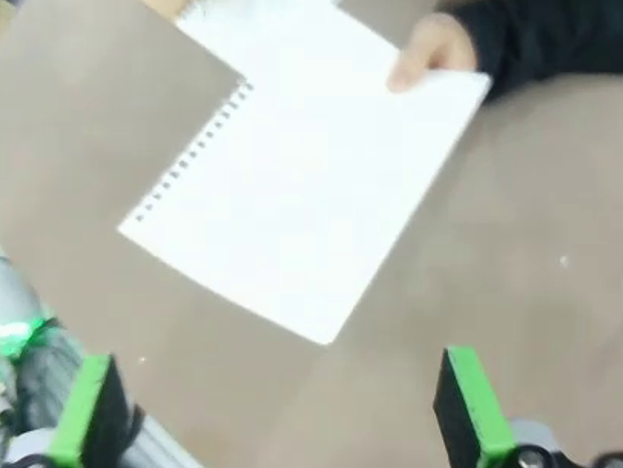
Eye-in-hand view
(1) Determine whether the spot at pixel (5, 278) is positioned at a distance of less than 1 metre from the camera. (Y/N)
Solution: Y
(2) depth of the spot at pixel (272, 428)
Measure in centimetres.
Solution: Depth: 51.2 centimetres.
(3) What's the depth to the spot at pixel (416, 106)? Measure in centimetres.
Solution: 34.1 centimetres.
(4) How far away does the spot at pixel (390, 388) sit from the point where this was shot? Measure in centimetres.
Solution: 48.0 centimetres or so.
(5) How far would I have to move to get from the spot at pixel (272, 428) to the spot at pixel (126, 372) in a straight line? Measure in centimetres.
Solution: About 17.5 centimetres, straight-line.
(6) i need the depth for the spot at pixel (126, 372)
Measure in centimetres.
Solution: 56.7 centimetres from the camera.
